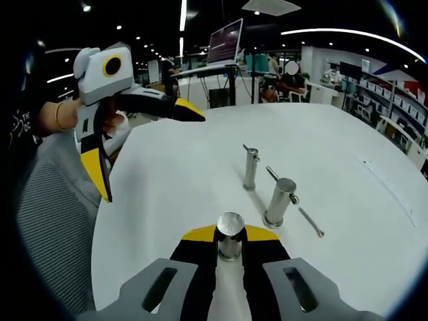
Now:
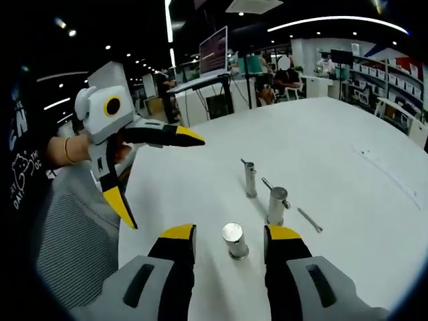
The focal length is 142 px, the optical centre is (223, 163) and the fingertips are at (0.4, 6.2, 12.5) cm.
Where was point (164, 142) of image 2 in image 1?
[160, 114]
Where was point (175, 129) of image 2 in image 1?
[175, 100]
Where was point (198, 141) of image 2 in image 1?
[198, 116]
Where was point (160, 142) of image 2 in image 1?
[156, 114]
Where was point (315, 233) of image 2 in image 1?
[316, 236]
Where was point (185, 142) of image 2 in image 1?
[184, 116]
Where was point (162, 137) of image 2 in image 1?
[159, 108]
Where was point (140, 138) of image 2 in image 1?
[135, 107]
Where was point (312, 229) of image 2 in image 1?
[313, 232]
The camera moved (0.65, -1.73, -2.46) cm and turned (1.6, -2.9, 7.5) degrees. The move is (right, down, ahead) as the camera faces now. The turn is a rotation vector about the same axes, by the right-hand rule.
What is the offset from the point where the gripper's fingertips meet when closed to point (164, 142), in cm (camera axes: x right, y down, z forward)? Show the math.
Match in image 1: (160, 114)
Lens distortion: too large to triangulate
Depth: about 20.2 cm
Right of the camera: about -9.1 cm
Down from the camera: about -3.1 cm
From the fingertips = (right, down, depth) - fingertips = (-9.1, -3.1, 20.2) - (0.4, 6.2, 12.5) = (-9.5, -9.3, 7.7) cm
Is that point where the fingertips would close? no
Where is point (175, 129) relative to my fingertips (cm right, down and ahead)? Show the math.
Match in image 1: (175, 100)
Lens distortion: too large to triangulate
Depth: about 20.3 cm
Right of the camera: about -7.3 cm
Down from the camera: about -5.1 cm
From the fingertips = (right, down, depth) - fingertips = (-7.3, -5.1, 20.3) - (0.4, 6.2, 12.5) = (-7.7, -11.3, 7.8) cm
Is that point where the fingertips would close? no
